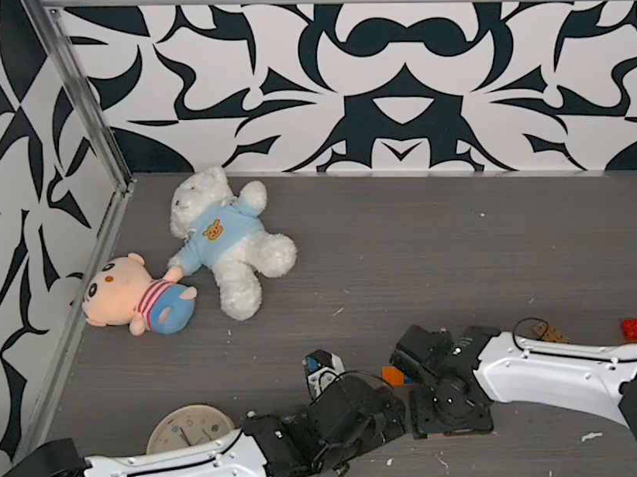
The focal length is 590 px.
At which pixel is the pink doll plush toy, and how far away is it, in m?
(163, 304), 0.945 m
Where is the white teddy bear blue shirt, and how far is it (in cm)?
(240, 251), 101.8 cm
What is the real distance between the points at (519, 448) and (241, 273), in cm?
52.3
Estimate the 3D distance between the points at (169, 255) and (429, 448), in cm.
55.6
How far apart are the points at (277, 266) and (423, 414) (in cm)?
33.0
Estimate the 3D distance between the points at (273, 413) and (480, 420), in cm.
30.0
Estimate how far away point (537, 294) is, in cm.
104.8
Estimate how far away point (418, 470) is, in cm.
85.7
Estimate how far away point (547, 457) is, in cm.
87.1
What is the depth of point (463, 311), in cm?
101.6
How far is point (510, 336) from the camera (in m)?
0.643
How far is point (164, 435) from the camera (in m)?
0.851
